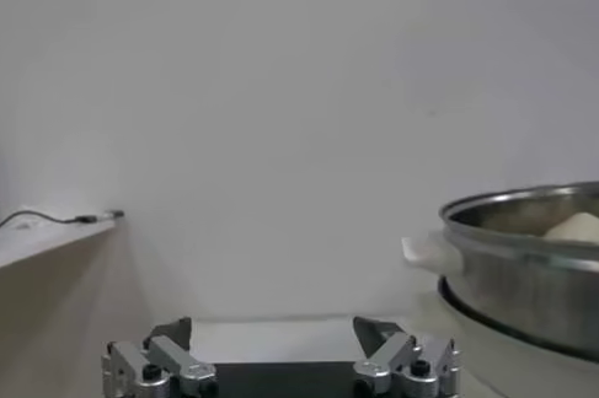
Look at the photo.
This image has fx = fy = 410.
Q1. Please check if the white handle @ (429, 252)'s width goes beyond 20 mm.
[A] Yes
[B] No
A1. [A]

